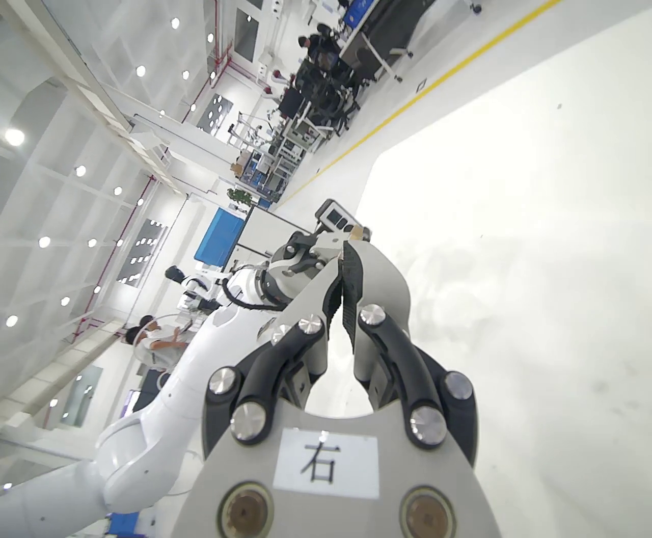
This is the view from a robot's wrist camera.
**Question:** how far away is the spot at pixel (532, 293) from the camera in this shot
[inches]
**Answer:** 8

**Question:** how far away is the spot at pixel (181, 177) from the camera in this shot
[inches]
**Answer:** 233

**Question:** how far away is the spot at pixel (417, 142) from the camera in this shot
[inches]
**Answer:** 19

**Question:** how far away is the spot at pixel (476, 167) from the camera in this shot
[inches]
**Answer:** 13

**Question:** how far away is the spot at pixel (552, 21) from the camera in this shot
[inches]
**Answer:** 45

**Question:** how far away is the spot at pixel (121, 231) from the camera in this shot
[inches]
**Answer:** 217

